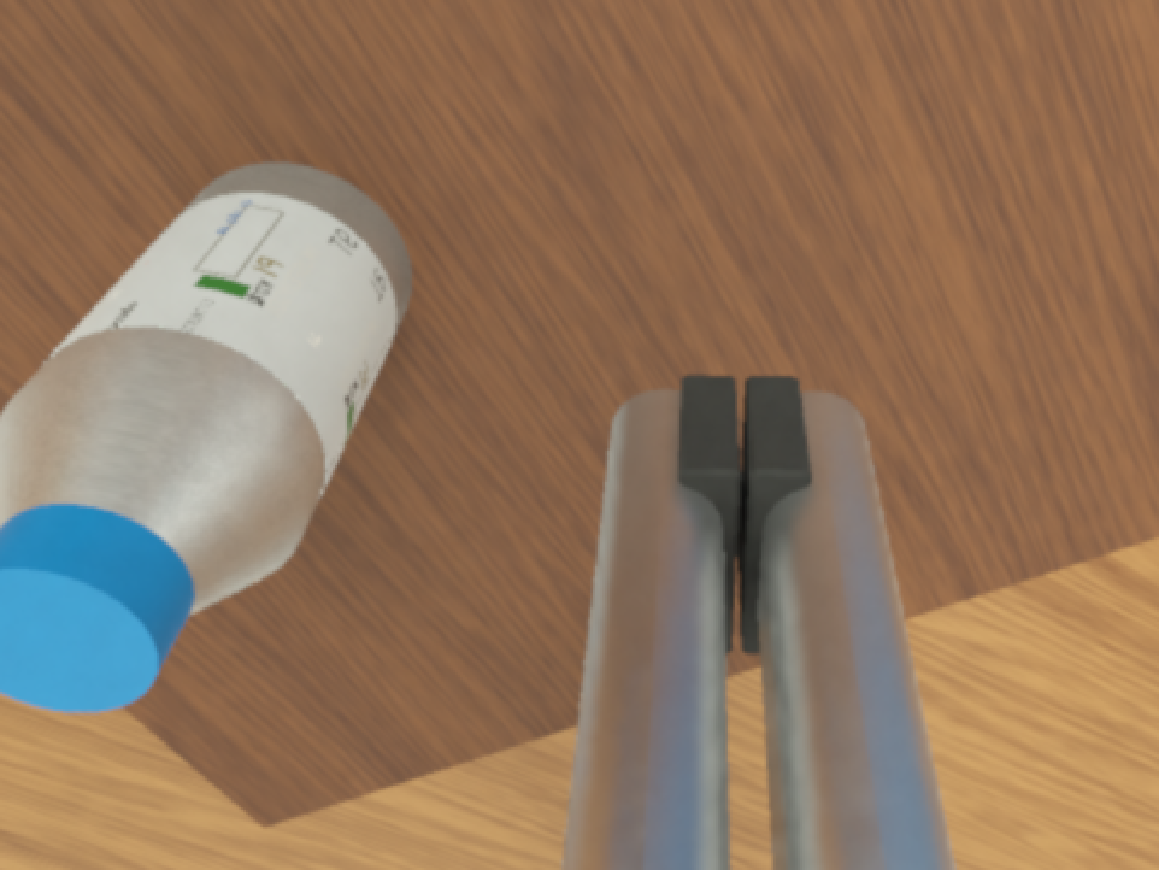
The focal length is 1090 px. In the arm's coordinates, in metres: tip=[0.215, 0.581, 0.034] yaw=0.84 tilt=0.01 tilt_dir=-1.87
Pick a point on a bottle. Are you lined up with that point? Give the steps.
Bottle: at (179, 437)
Where the gripper would land: (728, 94)
Error right in the image ≈ -0.084 m
Error up in the image ≈ -0.026 m
Image right, in the arm's axes = (cos(yaw), sin(yaw)) = (cos(0.84), sin(0.84)) = (0.667, 0.745)
Image up, in the arm's axes = (-sin(yaw), cos(yaw)) = (-0.745, 0.667)
Move = error right × image right + error up × image up = -0.084 × (0.667, 0.745) + (-0.026) × (-0.745, 0.667) = (-0.037, -0.080) m
Goal = tip + move = (0.215, 0.581) + (-0.037, -0.080) = (0.178, 0.501) m
Distance to move = √((-0.037)² + (-0.080)²) = 0.088 m
Lined up (within 0.02 m)? 0.088 ≥ 0.02, so no
